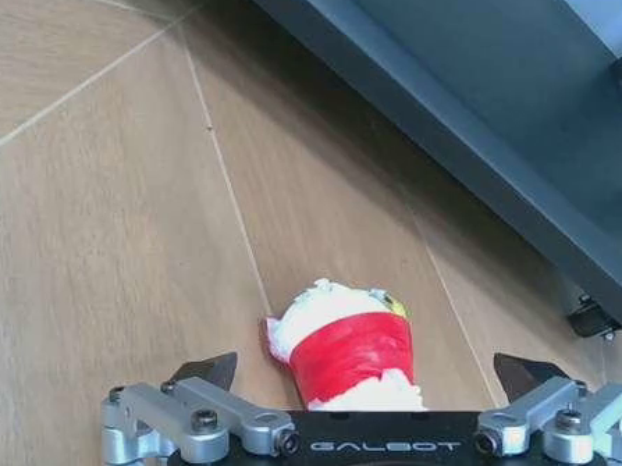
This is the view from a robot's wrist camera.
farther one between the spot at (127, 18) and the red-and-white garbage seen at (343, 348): the spot at (127, 18)
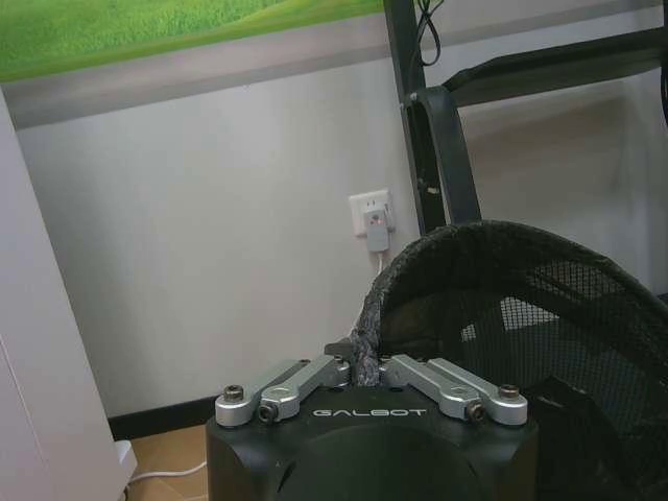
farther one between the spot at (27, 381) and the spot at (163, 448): the spot at (163, 448)
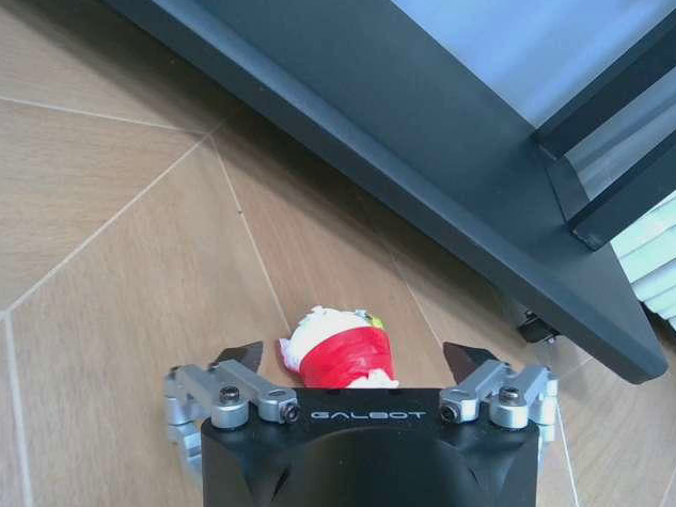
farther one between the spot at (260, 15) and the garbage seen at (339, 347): the spot at (260, 15)
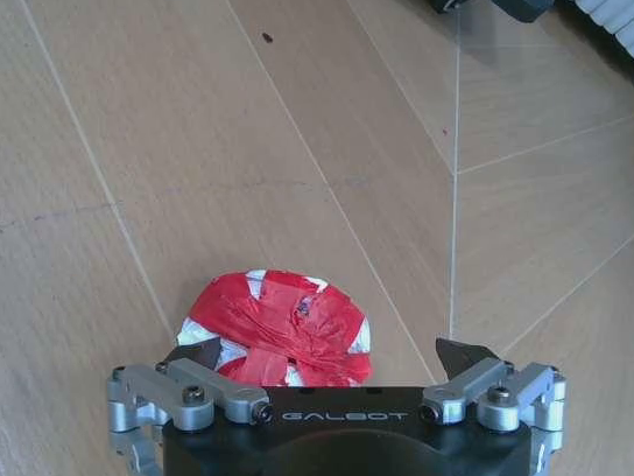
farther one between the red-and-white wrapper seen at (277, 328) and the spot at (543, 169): the spot at (543, 169)
